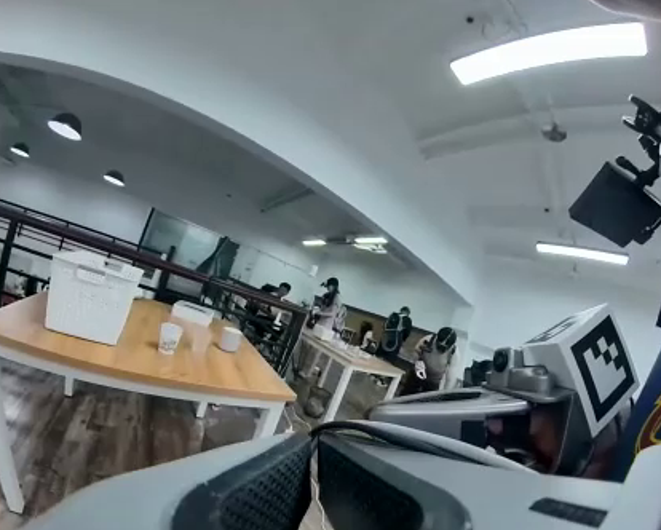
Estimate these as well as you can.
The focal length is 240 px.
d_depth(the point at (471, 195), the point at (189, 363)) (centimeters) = 285
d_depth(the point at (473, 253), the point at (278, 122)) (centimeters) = 215
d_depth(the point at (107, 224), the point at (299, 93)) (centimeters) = 312
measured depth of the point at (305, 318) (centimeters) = 229
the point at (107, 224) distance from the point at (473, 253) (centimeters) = 880
